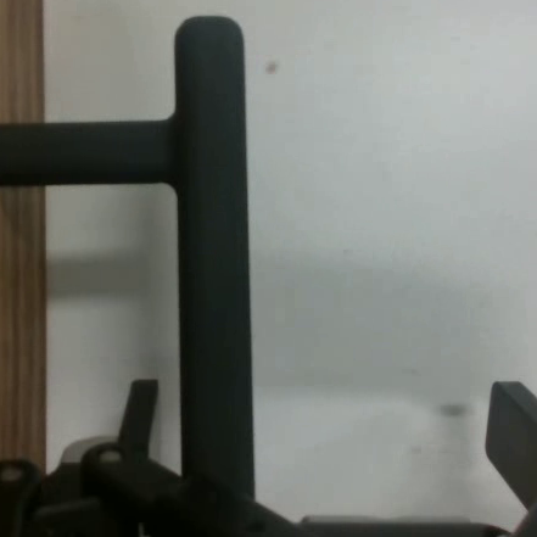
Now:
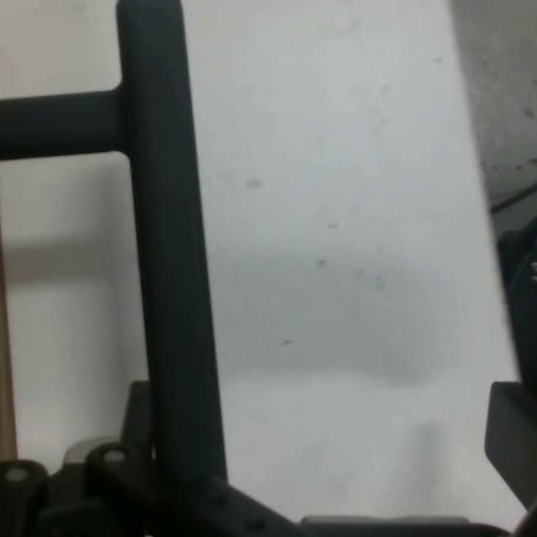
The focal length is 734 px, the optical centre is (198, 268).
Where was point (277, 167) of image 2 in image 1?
out of view
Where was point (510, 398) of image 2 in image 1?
on the gripper
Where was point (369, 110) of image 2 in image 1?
out of view
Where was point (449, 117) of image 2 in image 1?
out of view
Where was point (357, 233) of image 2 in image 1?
out of view
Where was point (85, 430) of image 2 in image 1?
hidden
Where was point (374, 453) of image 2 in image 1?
out of view
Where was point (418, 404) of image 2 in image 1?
out of view
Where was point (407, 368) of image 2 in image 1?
out of view
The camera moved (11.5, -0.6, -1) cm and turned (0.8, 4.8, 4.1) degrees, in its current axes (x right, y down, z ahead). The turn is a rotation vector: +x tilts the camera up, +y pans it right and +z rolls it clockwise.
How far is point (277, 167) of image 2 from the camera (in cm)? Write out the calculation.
Match in image 1: out of view, so can't triangulate
Estimated depth ≈ 24.1 cm
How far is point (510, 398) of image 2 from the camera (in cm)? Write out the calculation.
Match in image 1: it moves with the camera, so can't triangulate
Estimated depth ≈ 16.6 cm
